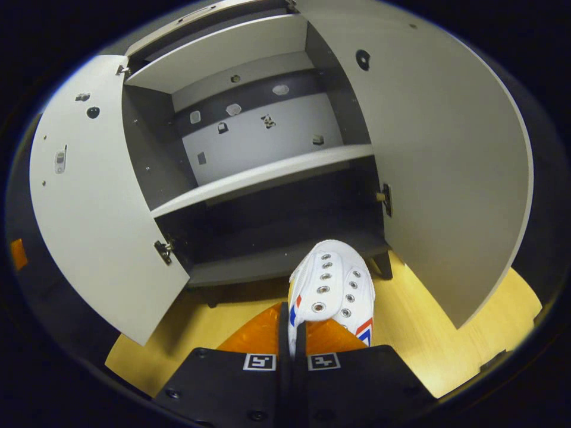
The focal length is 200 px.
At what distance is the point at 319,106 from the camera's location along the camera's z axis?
1.608 feet

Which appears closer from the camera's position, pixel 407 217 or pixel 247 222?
pixel 407 217

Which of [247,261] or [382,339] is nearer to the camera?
[382,339]

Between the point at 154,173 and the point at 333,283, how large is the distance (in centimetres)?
48.9

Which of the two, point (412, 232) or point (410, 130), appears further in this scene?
point (412, 232)

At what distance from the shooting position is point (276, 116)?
1.683 ft

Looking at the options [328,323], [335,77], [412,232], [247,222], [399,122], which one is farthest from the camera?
[247,222]

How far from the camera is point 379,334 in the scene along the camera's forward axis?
10.28 inches

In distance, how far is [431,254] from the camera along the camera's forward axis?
0.188 metres

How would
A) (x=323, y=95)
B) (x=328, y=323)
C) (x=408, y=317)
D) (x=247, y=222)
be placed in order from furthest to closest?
(x=247, y=222) > (x=323, y=95) > (x=408, y=317) > (x=328, y=323)

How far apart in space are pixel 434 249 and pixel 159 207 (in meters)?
0.520

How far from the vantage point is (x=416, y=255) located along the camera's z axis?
8.99 inches

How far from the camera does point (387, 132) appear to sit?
0.215m

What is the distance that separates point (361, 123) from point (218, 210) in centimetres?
53.4

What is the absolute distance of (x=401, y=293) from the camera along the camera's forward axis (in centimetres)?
33.6

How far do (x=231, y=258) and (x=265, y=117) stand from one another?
47.0 centimetres

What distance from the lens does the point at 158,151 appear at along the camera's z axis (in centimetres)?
41.9

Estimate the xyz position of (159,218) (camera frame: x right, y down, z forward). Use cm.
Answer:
(-28.9, 1.0, 36.8)

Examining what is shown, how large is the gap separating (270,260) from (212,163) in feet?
1.325

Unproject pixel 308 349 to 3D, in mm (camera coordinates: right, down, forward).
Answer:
(11, 78, 74)

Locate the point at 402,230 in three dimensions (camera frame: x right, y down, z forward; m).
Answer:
(0.187, 0.030, 0.262)

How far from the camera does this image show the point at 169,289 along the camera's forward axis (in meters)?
0.324

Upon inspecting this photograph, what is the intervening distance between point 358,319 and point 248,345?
79 millimetres
